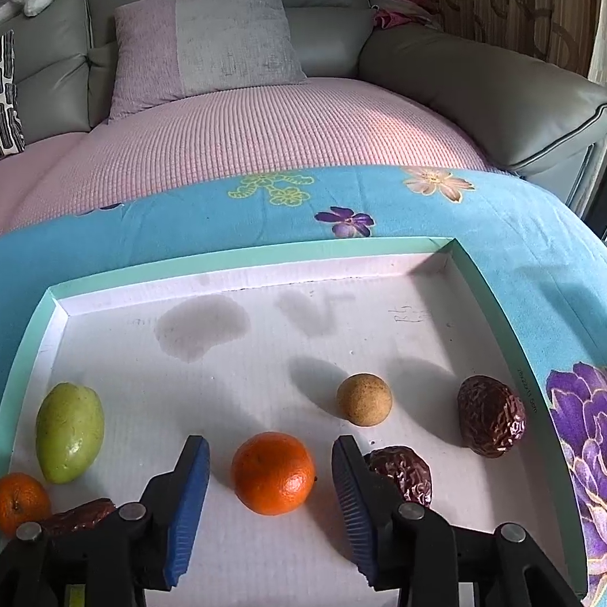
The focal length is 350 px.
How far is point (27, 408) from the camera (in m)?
0.186
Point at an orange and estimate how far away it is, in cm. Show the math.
Position in the image: (270, 469)
Endpoints: (232, 485), (312, 461)
Span in the image = √((312 - 232)² + (485 - 461)²) = 84 px
Actual span ≈ 3.5 cm
Distance = focal length · actual span / span in the image = 350 · 3.5 / 84 = 14.6 cm
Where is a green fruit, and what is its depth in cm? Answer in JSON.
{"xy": [69, 420], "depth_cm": 15.0}
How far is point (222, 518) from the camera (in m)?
0.153
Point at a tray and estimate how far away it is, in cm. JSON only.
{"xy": [223, 346], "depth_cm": 20.9}
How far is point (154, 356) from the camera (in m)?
0.209
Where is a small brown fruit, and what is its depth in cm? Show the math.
Position in the image: (363, 396)
Endpoints: (337, 399), (392, 399)
Span in the image = 392 - 337 = 55 px
Actual span ≈ 2.7 cm
Distance = focal length · actual span / span in the image = 350 · 2.7 / 55 = 17.2 cm
